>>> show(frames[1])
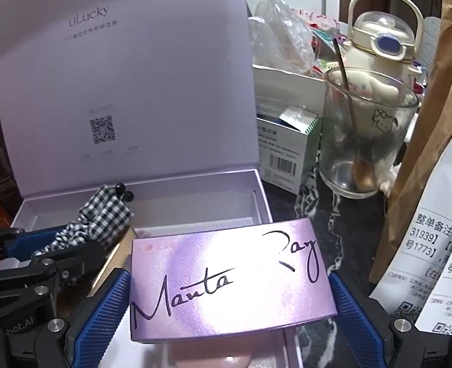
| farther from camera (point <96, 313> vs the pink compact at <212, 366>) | The pink compact at <212, 366>. |
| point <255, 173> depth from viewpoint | 0.18 m. |
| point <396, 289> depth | 0.11 m. |
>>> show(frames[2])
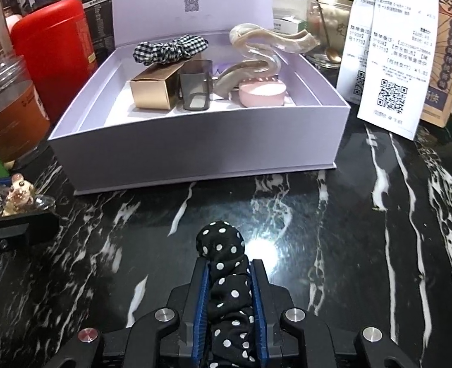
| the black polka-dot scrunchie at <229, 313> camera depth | 0.09 m. |
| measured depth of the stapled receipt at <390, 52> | 0.21 m. |
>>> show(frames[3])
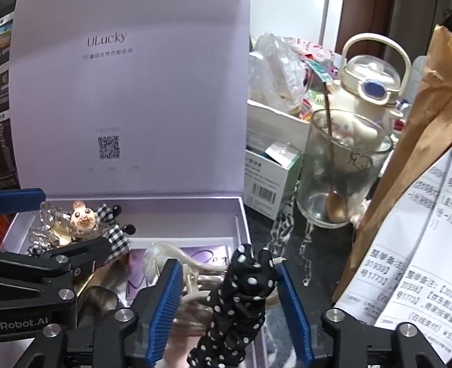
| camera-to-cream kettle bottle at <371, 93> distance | 0.25 m. |
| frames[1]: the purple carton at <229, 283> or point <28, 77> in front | The purple carton at <229, 283>. |
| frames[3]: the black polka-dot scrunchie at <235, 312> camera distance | 0.11 m. |
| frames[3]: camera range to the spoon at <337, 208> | 0.25 m. |
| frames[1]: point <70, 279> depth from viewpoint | 0.12 m. |
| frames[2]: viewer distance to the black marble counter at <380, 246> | 0.15 m. |
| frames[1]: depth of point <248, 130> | 0.17 m. |
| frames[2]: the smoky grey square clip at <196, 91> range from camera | 0.24 m. |
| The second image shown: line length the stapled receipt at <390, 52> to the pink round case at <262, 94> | 0.16 m. |
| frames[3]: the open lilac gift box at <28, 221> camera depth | 0.20 m. |
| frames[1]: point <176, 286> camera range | 0.10 m. |
